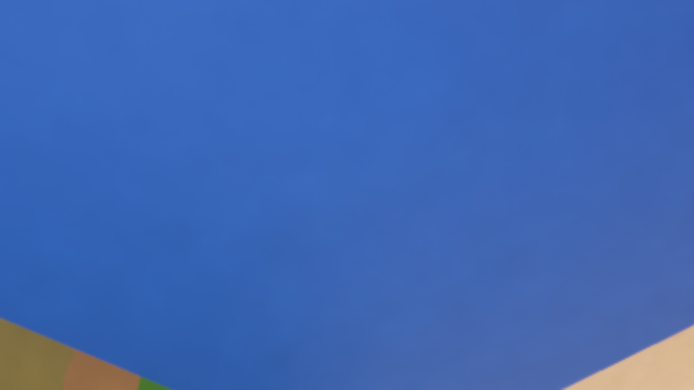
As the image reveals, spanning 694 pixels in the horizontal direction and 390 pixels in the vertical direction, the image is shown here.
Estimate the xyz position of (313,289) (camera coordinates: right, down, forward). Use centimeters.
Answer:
(-2.6, 7.3, 60.1)

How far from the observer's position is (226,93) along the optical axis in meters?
0.46

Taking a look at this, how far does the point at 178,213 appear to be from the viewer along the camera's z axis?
1.733 ft

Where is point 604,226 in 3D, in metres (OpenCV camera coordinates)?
(0.198, 0.024, 0.583)

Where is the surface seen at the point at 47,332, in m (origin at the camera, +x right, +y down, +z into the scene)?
(-0.225, 0.104, 0.604)

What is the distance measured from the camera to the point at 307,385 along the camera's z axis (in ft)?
2.29

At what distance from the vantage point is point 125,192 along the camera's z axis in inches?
20.07

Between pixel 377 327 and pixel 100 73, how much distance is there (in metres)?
0.31

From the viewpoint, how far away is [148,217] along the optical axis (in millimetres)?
528

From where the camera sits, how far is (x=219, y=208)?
0.53 m

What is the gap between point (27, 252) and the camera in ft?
1.77

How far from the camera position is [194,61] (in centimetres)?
44.4

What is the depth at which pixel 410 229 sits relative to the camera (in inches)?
22.18
